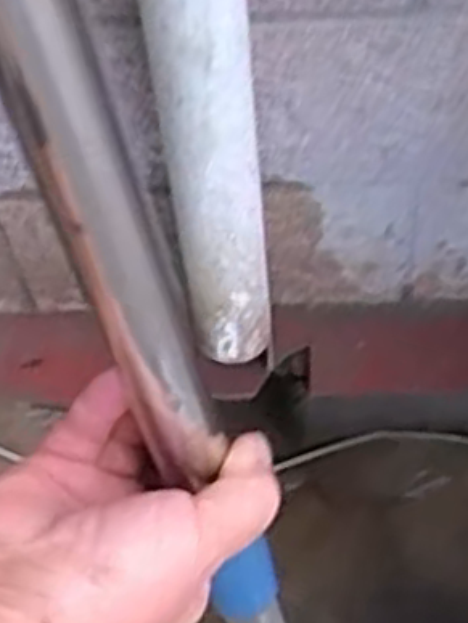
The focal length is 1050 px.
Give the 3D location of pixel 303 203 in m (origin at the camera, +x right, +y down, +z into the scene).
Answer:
(0.068, -0.107, 1.034)

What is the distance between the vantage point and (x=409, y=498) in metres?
1.206

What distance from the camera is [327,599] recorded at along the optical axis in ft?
3.973

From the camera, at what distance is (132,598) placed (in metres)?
0.315

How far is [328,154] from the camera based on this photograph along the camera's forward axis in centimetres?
96.9

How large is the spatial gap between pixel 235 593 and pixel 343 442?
0.795 metres

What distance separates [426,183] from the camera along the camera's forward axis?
1.003 metres

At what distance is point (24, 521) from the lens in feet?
1.070

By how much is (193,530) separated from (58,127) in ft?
0.448

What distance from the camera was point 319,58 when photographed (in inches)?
33.87

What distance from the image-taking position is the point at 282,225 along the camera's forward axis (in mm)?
1064

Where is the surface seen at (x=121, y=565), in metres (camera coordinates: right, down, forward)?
(-0.031, 0.072, 0.316)

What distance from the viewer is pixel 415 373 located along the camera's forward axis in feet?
3.858

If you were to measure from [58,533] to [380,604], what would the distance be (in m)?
0.933

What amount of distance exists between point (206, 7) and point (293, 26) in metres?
0.154

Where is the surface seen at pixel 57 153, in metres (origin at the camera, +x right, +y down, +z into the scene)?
(-0.042, -0.038, 0.251)
